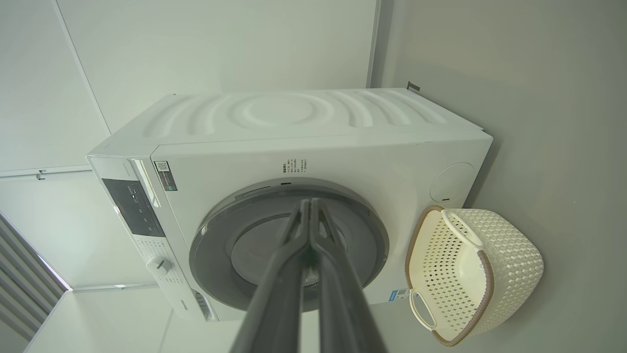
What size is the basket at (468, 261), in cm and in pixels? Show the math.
Real span ≈ 30.5 cm
Edge pixels: (415, 316), (508, 222)
Span in the image = √((508 - 415)² + (316 - 222)²) = 132 px
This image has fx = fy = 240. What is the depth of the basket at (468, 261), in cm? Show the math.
Depth = focal length × real span / span in the image = 240 × 30.5 / 132 = 55.5 cm
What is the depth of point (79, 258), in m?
1.283
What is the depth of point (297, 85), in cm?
95.9
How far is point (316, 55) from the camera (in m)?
0.914
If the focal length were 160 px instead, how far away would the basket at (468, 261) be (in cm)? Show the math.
Depth = focal length × real span / span in the image = 160 × 30.5 / 132 = 37.0 cm
